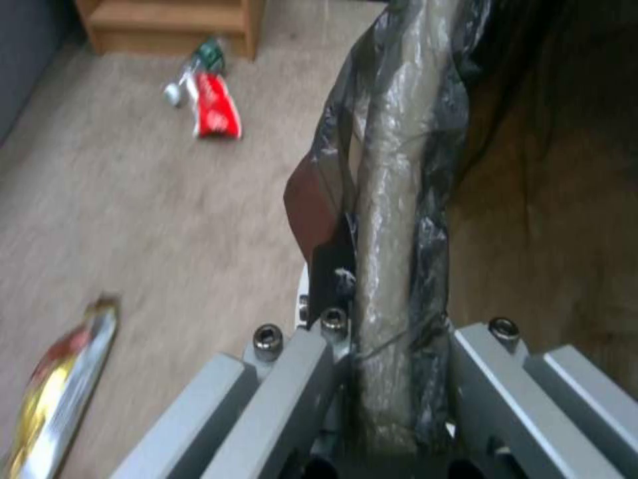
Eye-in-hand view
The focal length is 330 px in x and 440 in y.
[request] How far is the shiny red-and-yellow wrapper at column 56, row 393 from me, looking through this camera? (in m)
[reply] 0.364
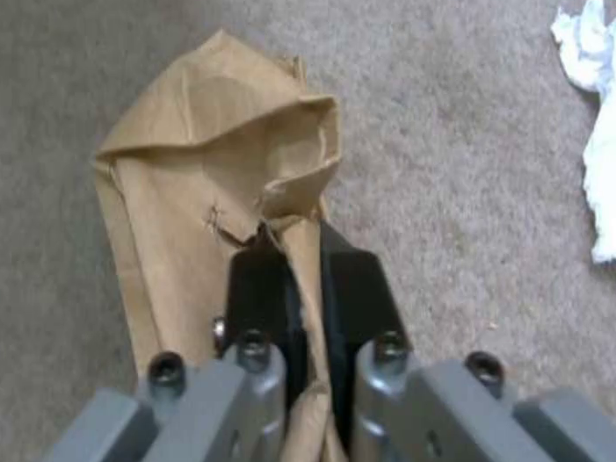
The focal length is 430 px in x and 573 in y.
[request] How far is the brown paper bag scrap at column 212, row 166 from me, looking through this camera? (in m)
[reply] 0.139
